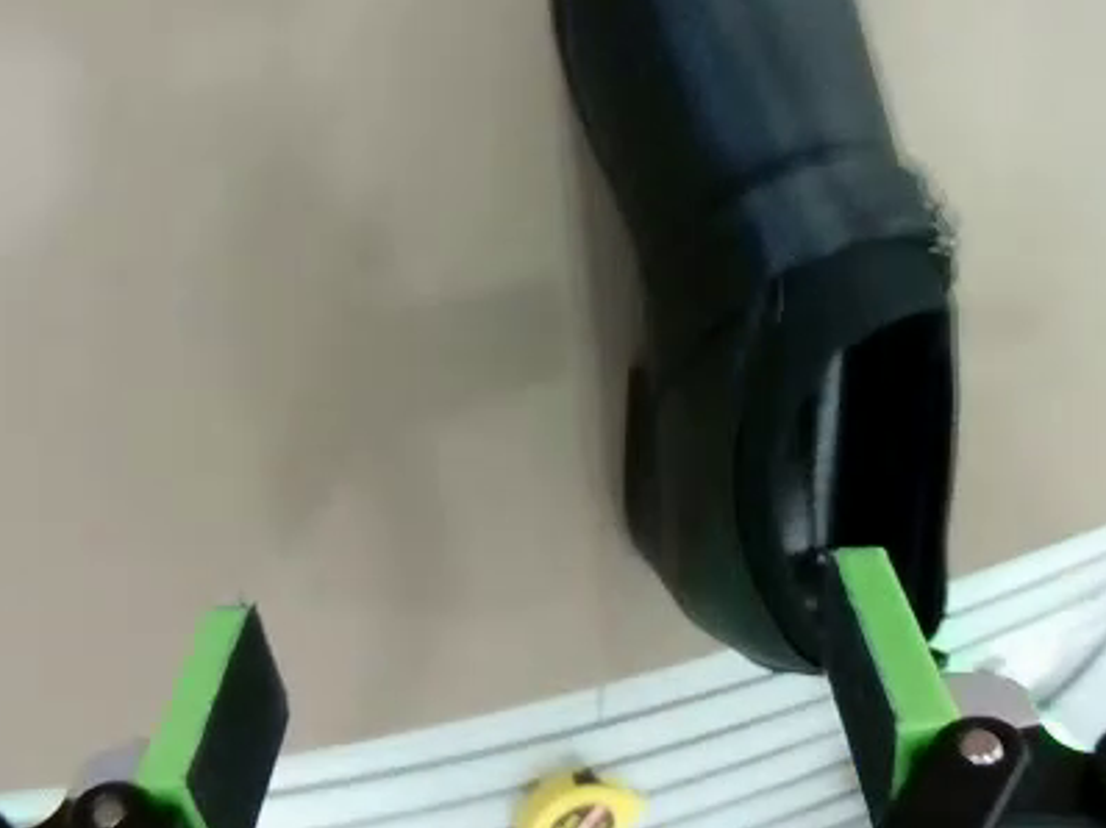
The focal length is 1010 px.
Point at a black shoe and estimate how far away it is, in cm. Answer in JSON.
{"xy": [790, 418], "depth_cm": 21.2}
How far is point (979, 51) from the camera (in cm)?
32.2
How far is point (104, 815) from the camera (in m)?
0.09
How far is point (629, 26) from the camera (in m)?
0.23
